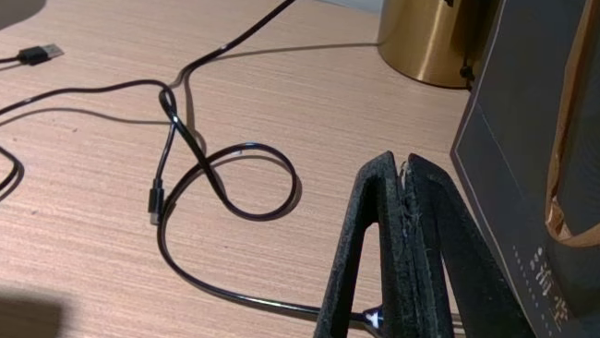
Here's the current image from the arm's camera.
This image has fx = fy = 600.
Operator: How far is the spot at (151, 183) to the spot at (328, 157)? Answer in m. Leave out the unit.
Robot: 0.120
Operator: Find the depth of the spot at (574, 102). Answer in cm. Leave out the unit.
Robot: 24.9
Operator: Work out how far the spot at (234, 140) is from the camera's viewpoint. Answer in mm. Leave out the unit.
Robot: 433
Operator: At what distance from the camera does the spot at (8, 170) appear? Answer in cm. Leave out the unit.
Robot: 39.7
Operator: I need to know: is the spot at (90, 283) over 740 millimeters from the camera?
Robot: no
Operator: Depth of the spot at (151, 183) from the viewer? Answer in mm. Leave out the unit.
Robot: 396
